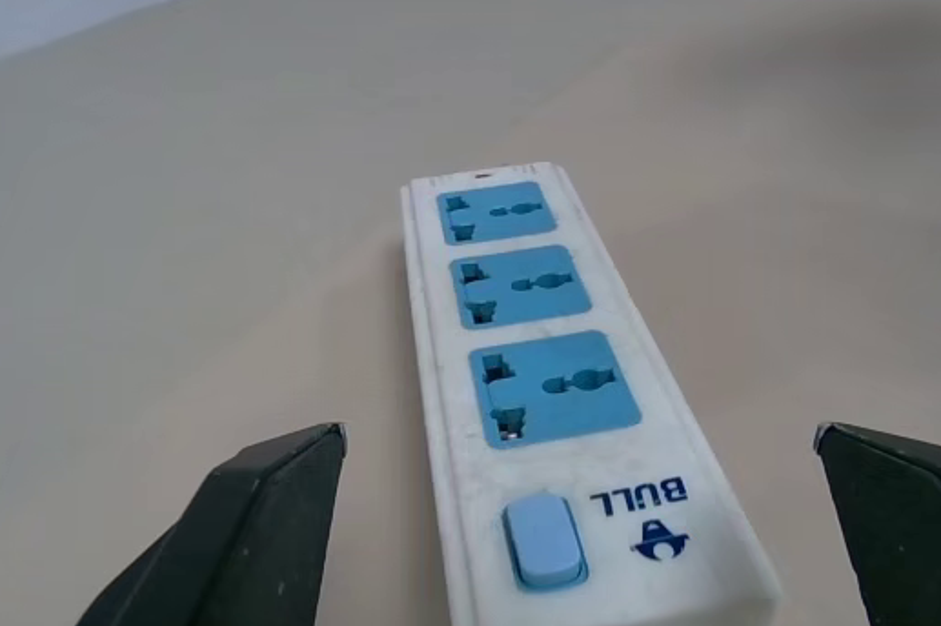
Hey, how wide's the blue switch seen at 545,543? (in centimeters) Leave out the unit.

1.2

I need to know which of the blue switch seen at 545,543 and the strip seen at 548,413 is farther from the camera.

strip

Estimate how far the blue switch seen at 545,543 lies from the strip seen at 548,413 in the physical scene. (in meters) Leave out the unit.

0.035

